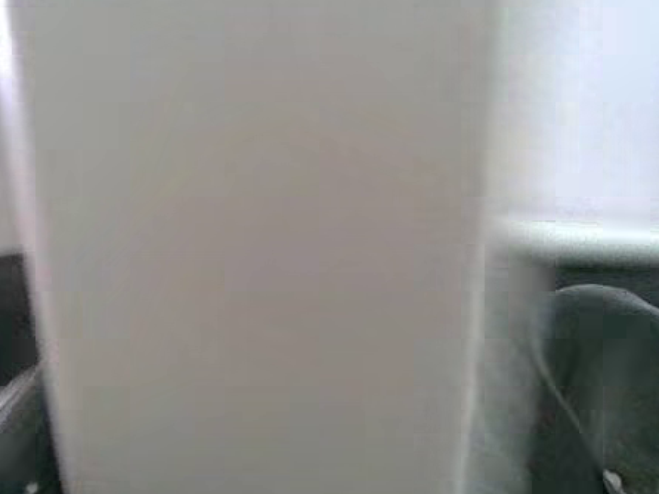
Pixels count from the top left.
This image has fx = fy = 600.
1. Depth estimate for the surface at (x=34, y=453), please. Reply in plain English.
Roughly 6.1cm.
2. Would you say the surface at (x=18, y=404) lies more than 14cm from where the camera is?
No
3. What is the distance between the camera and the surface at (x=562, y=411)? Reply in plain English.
It's 8.6cm away.
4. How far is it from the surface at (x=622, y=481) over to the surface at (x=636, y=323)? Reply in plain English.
It comes to 2.0cm.
